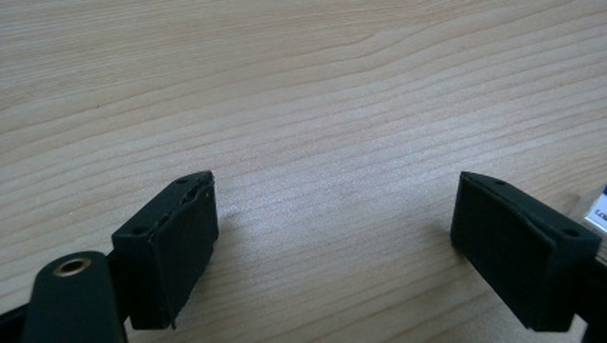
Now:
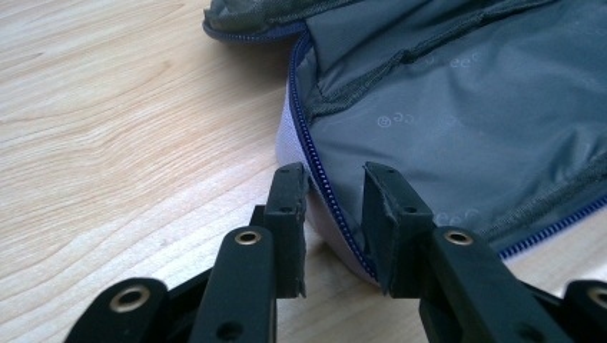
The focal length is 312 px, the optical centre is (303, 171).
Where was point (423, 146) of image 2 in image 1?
out of view
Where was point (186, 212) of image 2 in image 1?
[472, 31]
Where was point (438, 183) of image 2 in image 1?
out of view
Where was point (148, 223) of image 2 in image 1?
[438, 33]
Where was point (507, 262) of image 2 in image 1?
out of view
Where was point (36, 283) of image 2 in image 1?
[353, 56]
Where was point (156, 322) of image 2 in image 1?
on the gripper
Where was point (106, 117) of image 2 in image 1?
out of view
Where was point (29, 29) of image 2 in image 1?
out of view
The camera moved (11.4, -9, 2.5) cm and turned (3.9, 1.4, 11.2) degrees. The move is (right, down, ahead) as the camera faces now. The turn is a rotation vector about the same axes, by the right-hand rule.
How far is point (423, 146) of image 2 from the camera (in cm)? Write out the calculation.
In image 1: out of view, so can't triangulate
Depth ≈ 12.3 cm
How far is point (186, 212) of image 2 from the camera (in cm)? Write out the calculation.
In image 1: (472, 31)
Lens distortion: small
Corrected for the turn = (472, 31) rotated by (-3.9, -1.4, -11.2) degrees = (430, 29)
Shift in x = 430 - 186 = 244 px
Pixels from centre = 430 - 303 = 127 px
Depth = (focal length × move right - pixels from centre × move ahead) / shift = (312 × 11.4 - 127 × 2.5) / 244 = (3556.8 - 317.5) / 244 = 3239.3 / 244 = 13.3 cm
